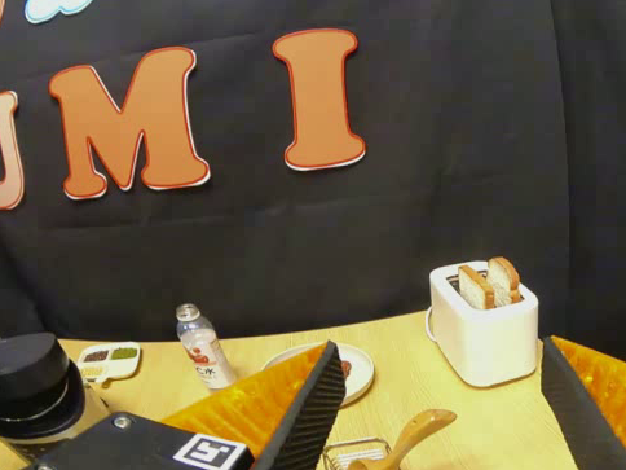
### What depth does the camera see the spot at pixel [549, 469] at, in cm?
33.1 cm.

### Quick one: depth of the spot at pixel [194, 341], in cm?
58.6 cm.

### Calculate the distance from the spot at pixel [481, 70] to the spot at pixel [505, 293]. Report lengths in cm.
50.5 cm.

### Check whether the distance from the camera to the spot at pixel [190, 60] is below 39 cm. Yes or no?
No.

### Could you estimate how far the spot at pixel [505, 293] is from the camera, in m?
0.482 m.

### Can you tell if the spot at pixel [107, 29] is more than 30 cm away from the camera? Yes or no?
Yes.

